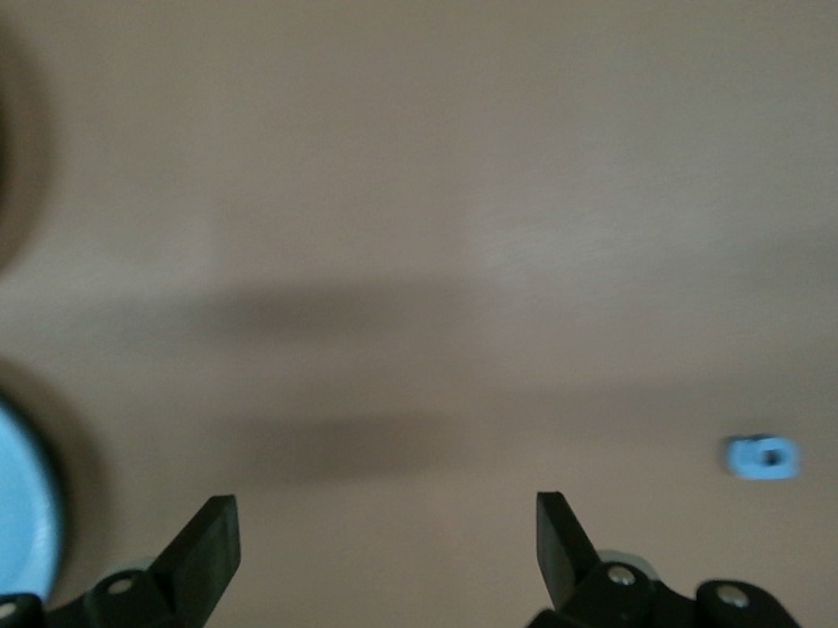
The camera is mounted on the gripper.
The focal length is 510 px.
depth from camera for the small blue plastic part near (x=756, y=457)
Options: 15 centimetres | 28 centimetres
28 centimetres
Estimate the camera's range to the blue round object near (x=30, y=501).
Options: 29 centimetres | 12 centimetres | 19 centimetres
29 centimetres
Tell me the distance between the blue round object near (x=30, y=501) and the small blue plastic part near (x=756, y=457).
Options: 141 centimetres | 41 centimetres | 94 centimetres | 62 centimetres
41 centimetres
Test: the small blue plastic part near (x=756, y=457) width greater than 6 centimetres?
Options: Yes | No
No
